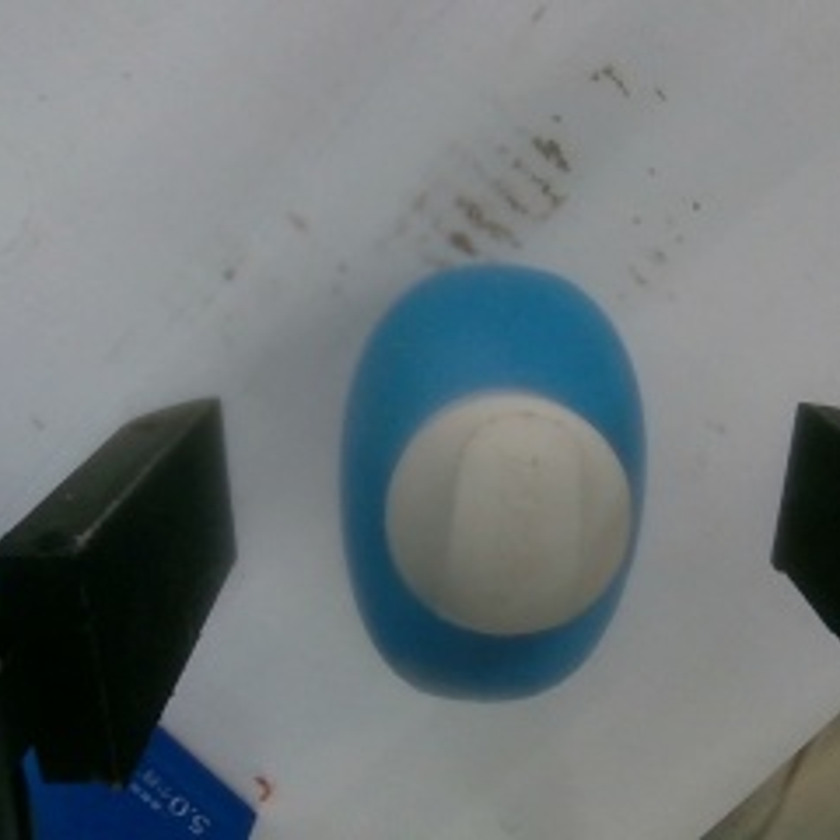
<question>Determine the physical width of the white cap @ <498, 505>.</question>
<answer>approximately 3.2 cm</answer>
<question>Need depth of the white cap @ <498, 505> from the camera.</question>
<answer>approximately 9.4 cm</answer>
